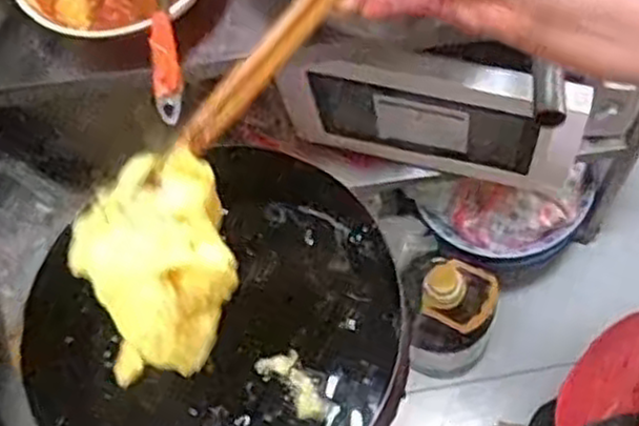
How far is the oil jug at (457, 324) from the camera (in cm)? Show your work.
Opposite edges: (447, 256), (447, 379)
Real span ≈ 19.3 cm
Span in pixels = 379 − 256 = 123 px
Focal length ≈ 790 px
Depth = focal length × real span / span in pixels = 790 × 19.3 / 123 = 124.0 cm
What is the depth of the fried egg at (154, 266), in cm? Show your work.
Opposite edges: (175, 147), (175, 374)
Real span ≈ 10.1 cm
Span in pixels = 374 − 147 = 227 px
Depth = focal length × real span / span in pixels = 790 × 10.1 / 227 = 35.1 cm
